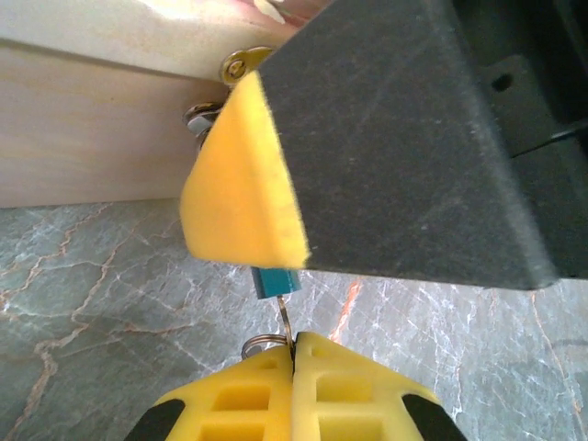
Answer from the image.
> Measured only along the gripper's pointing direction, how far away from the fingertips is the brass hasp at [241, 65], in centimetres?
1.8
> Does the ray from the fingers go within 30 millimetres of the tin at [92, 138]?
no
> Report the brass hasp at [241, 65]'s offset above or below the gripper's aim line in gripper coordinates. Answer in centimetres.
6.8 up
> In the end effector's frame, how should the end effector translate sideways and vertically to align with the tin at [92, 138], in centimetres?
5.2 to the left, then 5.1 up
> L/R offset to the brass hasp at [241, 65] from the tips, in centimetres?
1.2 to the left
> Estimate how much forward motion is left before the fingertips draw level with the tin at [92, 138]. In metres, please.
0.022
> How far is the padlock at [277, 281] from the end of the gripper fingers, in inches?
0.9
